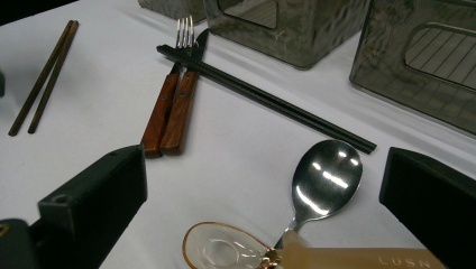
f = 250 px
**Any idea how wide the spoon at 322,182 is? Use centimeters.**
3.5 centimeters.

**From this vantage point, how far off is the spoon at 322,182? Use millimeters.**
142 millimeters.

